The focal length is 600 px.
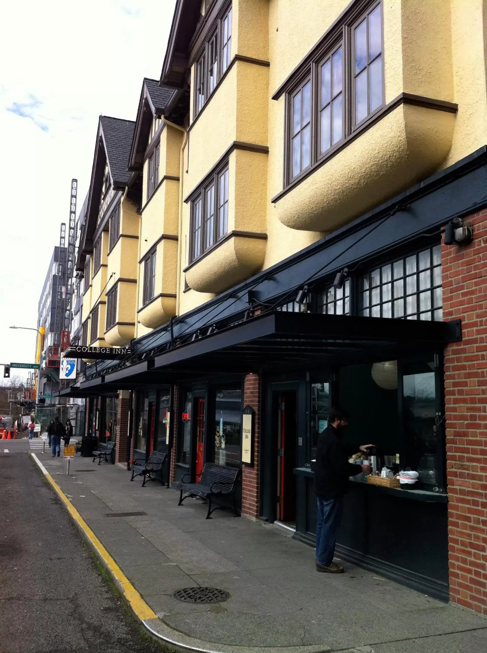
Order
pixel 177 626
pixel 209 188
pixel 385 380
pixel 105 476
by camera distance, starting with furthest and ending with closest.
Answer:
pixel 105 476, pixel 209 188, pixel 385 380, pixel 177 626

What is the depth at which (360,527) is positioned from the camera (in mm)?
7527

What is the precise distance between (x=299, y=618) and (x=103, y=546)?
12.4ft

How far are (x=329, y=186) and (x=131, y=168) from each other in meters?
14.3

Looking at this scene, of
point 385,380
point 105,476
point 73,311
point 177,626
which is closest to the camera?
point 177,626

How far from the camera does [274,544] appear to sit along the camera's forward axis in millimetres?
8719

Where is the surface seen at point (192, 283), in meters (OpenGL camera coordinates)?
(-1.12, 0.94, -13.04)

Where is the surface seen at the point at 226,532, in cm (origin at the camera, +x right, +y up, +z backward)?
(-28, -328, -954)

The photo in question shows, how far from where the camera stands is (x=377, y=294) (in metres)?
7.84

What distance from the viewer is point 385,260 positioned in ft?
25.0

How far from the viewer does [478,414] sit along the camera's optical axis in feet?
18.9

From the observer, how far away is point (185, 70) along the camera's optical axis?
15328 mm

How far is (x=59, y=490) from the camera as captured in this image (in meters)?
14.7

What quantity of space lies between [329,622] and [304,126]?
6737mm

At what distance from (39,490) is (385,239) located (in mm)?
12032

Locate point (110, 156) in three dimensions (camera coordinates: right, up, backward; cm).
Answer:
(-546, 700, -2461)

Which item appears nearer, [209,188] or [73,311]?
[209,188]

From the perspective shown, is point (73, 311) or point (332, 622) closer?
point (332, 622)

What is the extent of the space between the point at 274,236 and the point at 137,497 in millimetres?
6881

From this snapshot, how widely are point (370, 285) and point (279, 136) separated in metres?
3.35

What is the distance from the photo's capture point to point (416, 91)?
252 inches

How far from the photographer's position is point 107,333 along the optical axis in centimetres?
2327

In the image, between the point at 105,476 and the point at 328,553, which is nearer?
the point at 328,553
